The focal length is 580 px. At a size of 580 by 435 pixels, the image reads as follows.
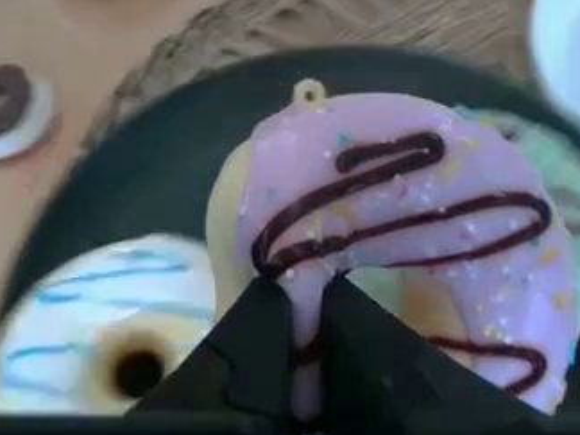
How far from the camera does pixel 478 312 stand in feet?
0.369

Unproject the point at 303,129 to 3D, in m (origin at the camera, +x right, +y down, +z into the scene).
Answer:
(0.002, -0.016, 0.108)

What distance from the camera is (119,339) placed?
15.3 centimetres

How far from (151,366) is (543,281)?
96 millimetres

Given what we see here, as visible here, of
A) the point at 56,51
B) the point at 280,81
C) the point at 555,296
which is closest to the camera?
the point at 555,296

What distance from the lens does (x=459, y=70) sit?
7.92 inches

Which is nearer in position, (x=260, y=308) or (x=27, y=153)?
(x=260, y=308)

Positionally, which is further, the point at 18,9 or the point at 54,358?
the point at 18,9

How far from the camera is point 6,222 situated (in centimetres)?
23.9

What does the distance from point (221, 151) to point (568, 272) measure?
0.433 ft

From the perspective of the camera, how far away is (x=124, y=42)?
11.57 inches

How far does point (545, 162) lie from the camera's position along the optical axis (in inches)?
6.89

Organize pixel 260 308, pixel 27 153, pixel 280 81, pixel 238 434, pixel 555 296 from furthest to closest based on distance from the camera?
pixel 27 153 > pixel 280 81 > pixel 555 296 > pixel 260 308 > pixel 238 434

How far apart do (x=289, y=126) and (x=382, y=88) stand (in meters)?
0.101

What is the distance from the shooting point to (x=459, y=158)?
0.362 feet

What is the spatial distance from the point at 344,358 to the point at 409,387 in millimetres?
17

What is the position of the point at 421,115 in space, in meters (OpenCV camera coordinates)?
(0.025, -0.019, 0.111)

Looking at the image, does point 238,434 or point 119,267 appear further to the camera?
point 119,267

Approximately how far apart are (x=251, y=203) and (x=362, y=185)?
20mm

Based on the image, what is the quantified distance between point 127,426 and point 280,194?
0.219 ft

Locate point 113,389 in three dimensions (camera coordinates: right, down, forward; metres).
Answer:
(-0.045, 0.044, 0.148)

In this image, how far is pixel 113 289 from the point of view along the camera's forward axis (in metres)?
0.159

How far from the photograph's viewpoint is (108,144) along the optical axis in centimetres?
20.5
